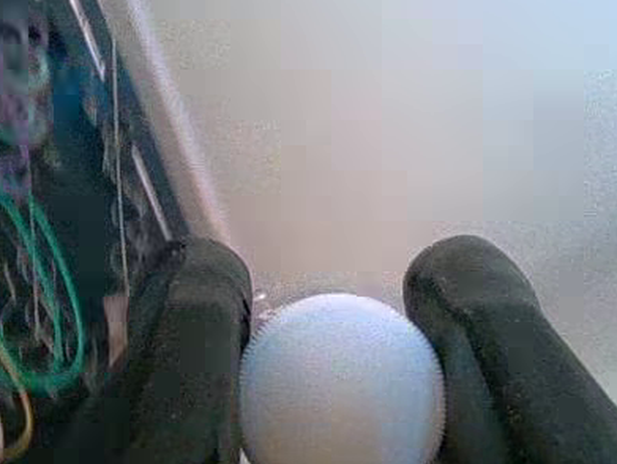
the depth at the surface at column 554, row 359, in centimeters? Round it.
7 centimeters
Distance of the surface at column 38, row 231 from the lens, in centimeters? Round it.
60 centimeters
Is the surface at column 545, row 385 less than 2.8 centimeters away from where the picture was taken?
No
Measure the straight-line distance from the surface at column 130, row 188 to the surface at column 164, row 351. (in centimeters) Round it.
63 centimeters
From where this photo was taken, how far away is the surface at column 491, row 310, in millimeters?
77 millimeters
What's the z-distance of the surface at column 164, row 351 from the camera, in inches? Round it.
3 inches
